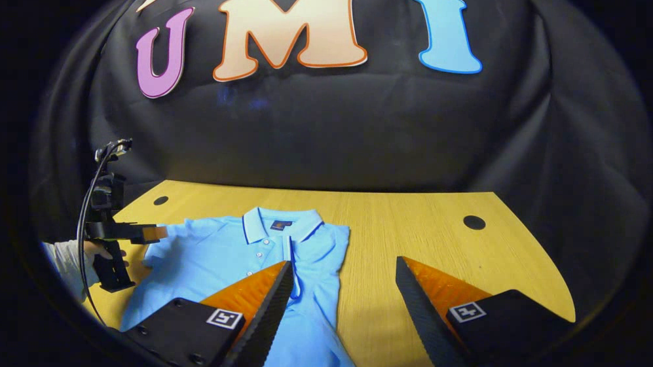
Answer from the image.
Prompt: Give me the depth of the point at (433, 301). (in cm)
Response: I'd say 7.9 cm.

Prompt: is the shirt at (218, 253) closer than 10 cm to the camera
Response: no

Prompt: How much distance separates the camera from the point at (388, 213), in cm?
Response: 43.3 cm or so.

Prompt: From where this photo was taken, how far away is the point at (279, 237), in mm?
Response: Approximately 367 mm.

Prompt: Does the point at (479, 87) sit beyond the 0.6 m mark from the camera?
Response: no

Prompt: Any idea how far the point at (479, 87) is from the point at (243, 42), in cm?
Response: About 56.6 cm apart.

